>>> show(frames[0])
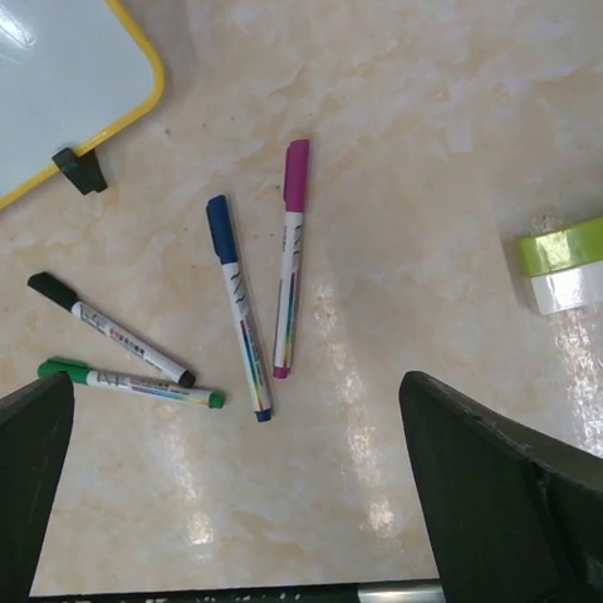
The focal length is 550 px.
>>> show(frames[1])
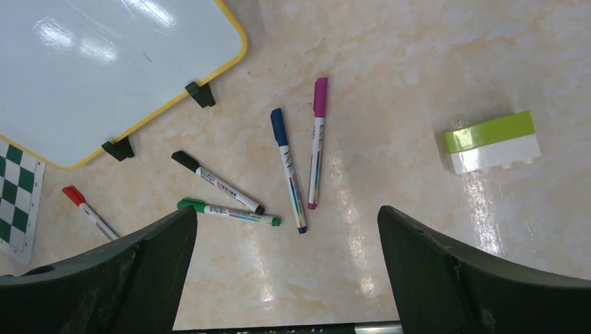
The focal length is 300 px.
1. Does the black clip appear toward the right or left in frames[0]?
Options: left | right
left
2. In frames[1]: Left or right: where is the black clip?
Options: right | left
left
